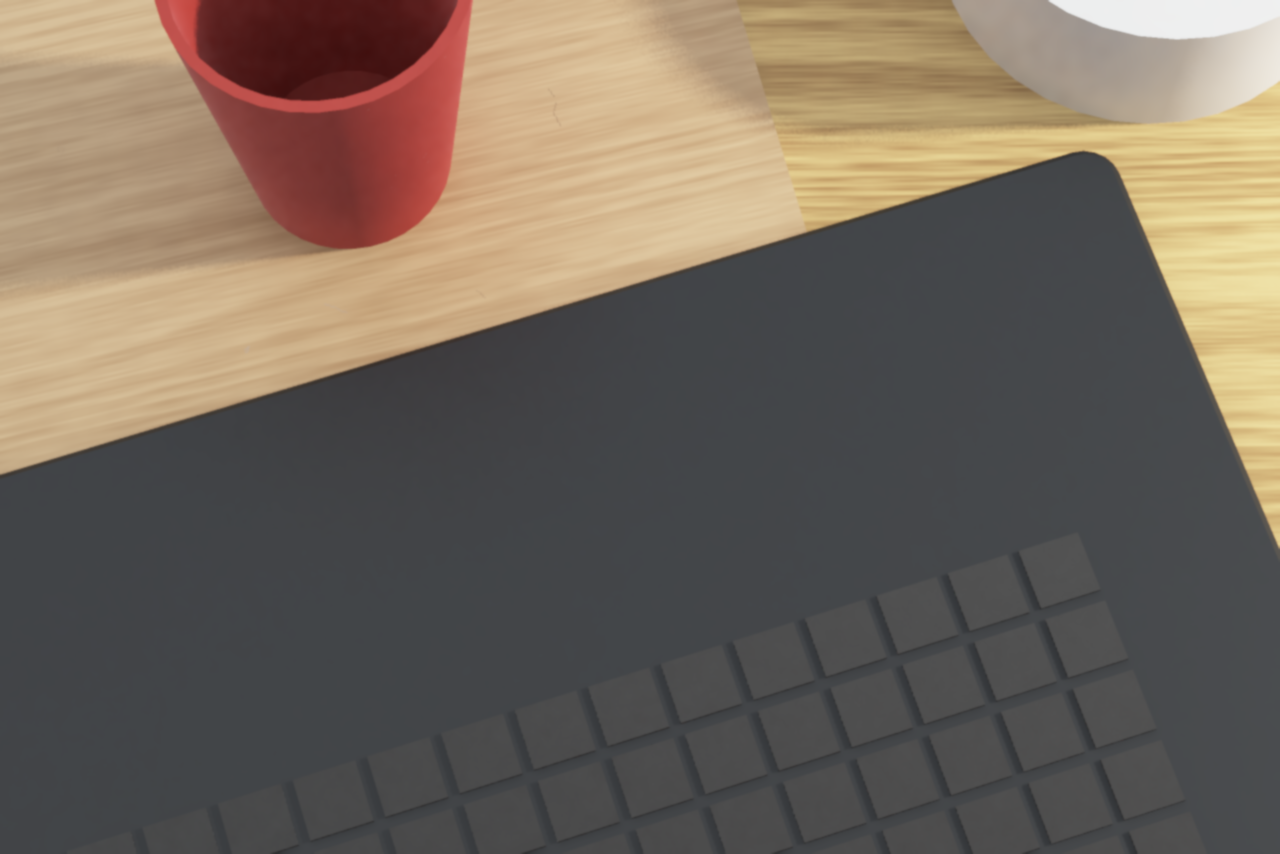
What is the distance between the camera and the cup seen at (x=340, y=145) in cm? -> 75.8
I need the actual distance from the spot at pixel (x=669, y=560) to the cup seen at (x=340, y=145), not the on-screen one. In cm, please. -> 13.3
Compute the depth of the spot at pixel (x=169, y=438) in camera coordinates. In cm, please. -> 80.1
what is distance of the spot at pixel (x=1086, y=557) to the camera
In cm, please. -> 78.9
